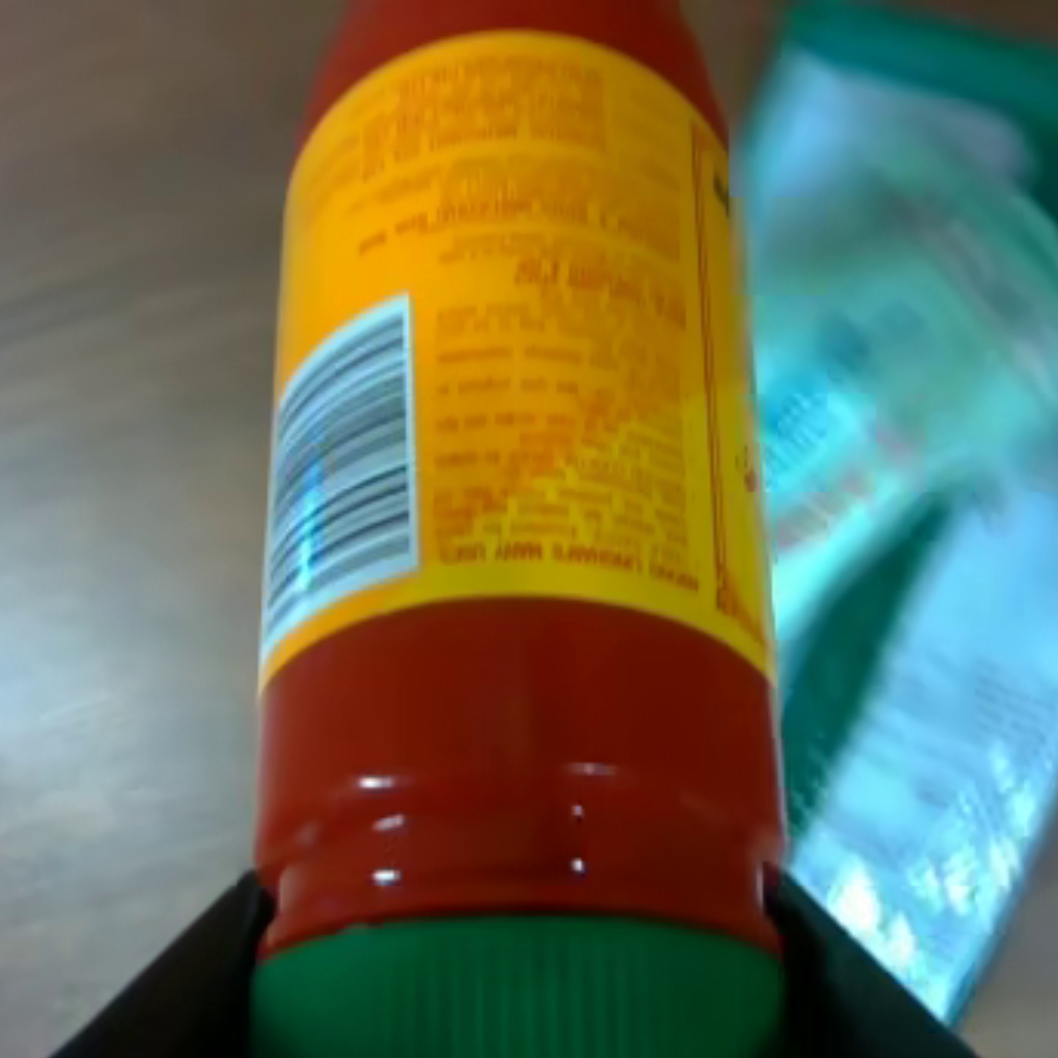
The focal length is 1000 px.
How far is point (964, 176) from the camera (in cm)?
23.3
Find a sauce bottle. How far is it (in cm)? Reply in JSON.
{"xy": [521, 795], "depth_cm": 6.8}
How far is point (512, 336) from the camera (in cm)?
8.1
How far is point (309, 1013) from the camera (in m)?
0.069
